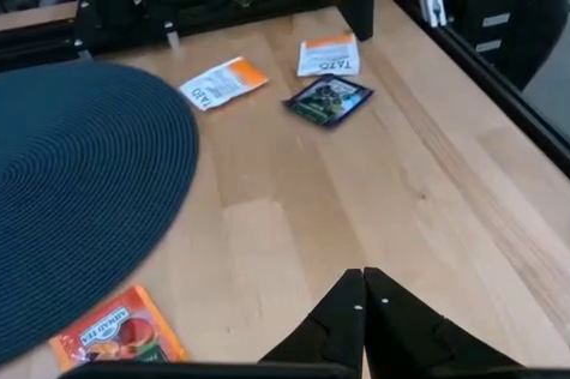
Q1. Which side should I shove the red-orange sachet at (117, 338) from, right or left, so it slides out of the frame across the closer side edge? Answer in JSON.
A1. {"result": "right"}

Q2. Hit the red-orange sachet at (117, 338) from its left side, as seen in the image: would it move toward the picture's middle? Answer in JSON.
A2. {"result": "yes"}

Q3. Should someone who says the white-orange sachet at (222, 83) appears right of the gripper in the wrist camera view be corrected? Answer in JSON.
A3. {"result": "yes"}

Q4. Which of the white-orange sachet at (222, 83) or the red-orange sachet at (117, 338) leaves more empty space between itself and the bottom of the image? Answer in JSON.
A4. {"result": "the white-orange sachet"}

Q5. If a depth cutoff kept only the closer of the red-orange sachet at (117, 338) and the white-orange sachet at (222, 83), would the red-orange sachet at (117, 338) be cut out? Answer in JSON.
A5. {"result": "no"}

